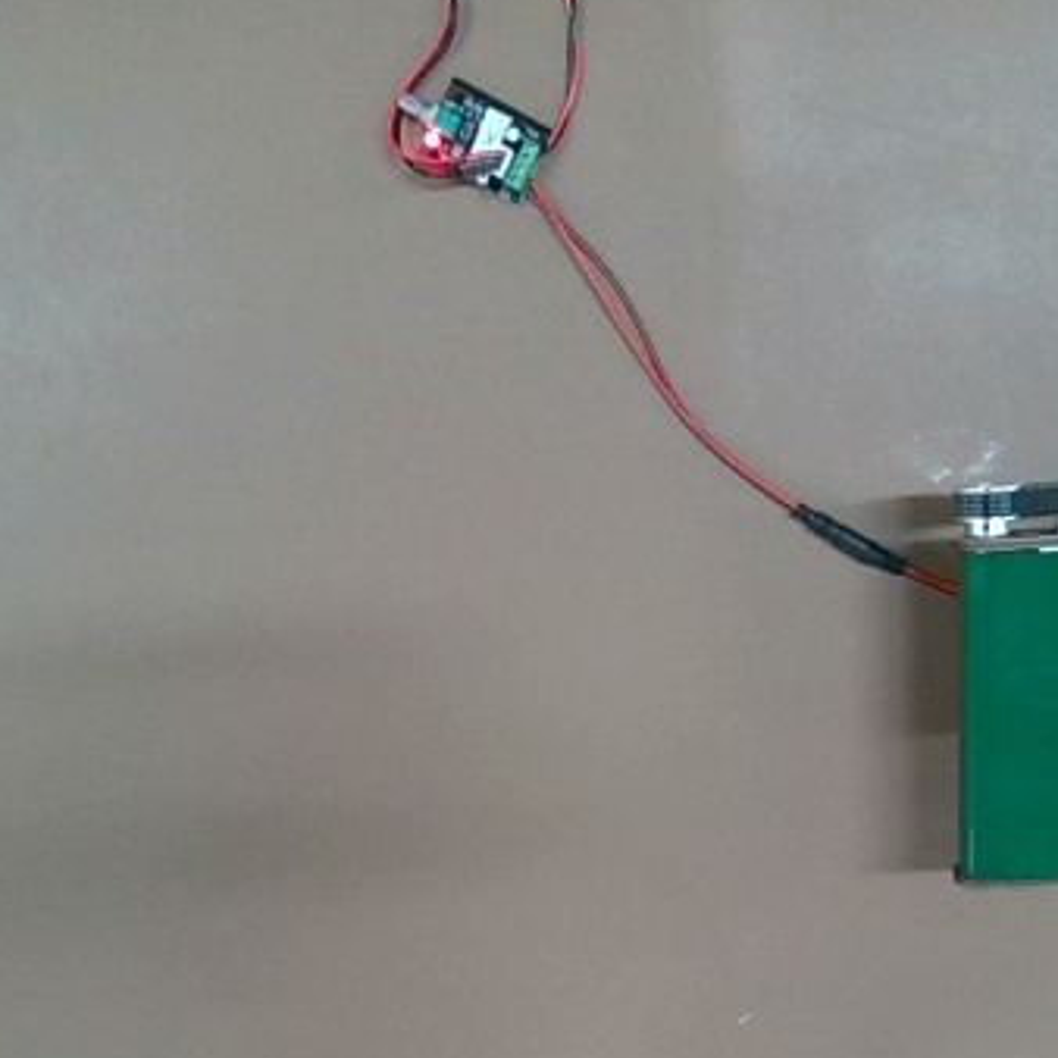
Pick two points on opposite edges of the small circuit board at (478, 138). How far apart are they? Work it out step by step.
Real size: about 5.2 cm
Edge pixels: (430, 112), (535, 169)
Size in pixels = sqrt((535 - 430)^2 + (169 - 112)^2) = 119 px
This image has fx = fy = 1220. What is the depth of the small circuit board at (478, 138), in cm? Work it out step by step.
Distance = focal length * real size / size in pixels = 1220 * 5.2 / 119 = 53.3 cm
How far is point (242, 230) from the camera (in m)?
0.550
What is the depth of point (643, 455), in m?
0.571
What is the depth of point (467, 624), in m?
0.593
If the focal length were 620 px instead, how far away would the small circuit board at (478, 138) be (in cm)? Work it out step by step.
Distance = focal length * real size / size in pixels = 620 * 5.2 / 119 = 27.1 cm
